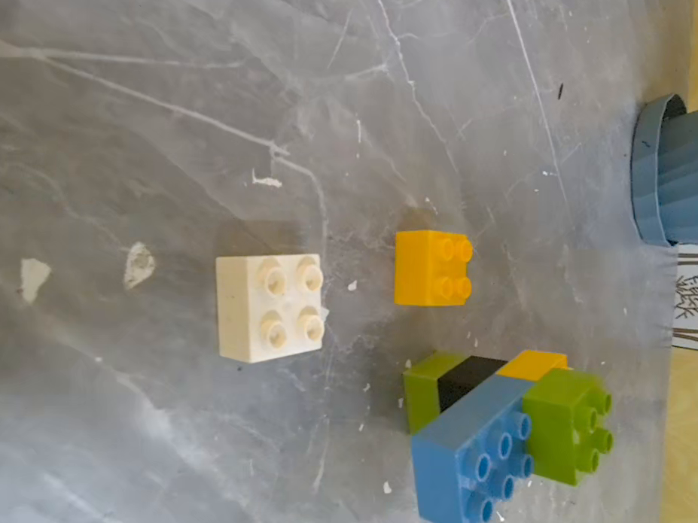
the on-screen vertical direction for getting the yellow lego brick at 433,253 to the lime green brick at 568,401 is down
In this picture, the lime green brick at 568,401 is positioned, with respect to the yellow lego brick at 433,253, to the right.
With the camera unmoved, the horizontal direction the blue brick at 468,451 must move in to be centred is left.
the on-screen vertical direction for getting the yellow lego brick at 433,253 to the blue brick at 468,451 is down
